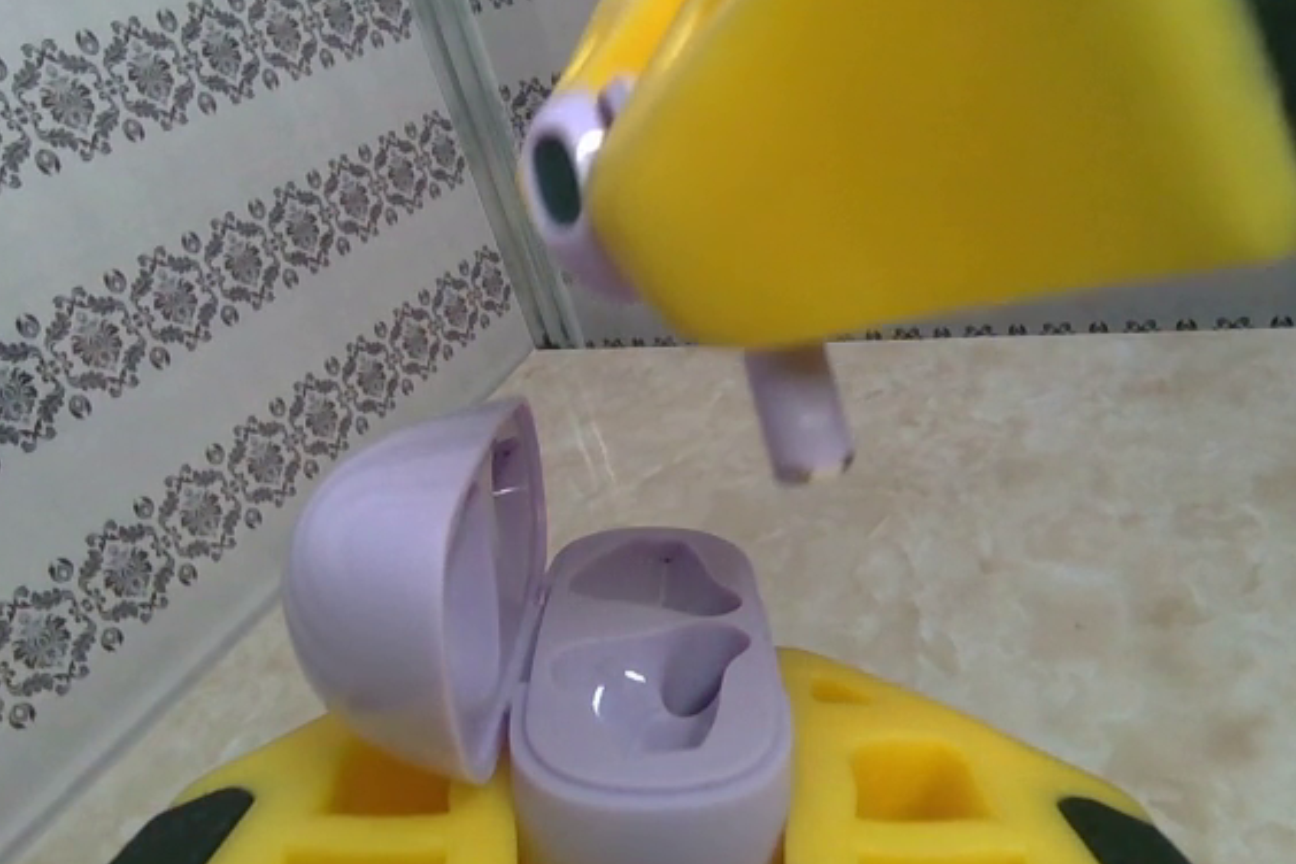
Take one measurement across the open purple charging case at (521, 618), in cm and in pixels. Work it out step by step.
Physical size ≈ 4.0 cm
Edges: (347, 462), (775, 845)
Apparent size = √((775 - 347)² + (845 - 462)²) = 574 px
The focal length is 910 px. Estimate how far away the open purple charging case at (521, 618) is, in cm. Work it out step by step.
Distance from the camera = focal length × physical size / apparent size = 910 × 4.0 / 574 = 6.3 cm
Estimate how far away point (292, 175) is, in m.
0.680
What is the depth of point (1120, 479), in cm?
49.7
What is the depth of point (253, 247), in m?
0.650
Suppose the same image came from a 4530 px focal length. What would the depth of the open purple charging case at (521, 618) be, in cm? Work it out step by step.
Distance from the camera = focal length × physical size / apparent size = 4530 × 4.0 / 574 = 31.6 cm
